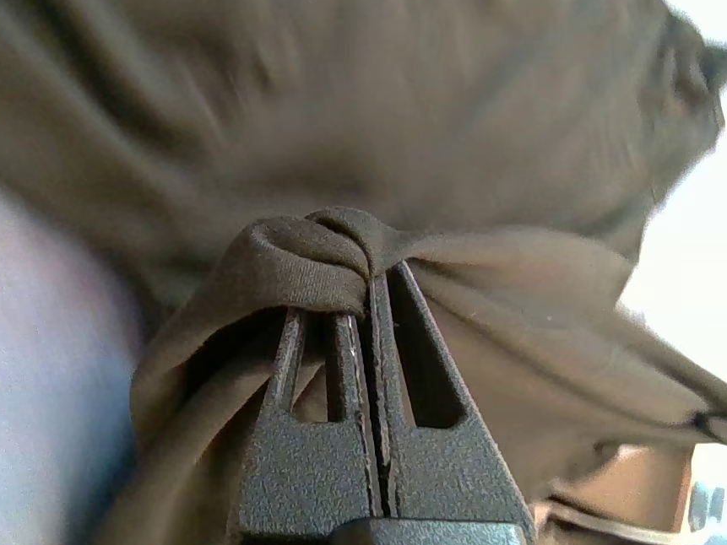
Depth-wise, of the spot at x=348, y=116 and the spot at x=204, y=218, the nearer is the spot at x=204, y=218.
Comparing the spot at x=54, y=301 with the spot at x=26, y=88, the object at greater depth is the spot at x=54, y=301.
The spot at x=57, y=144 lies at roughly 14.9 cm from the camera.
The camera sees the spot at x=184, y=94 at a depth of 17.6 cm.
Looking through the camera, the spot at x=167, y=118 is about 17.1 cm away.
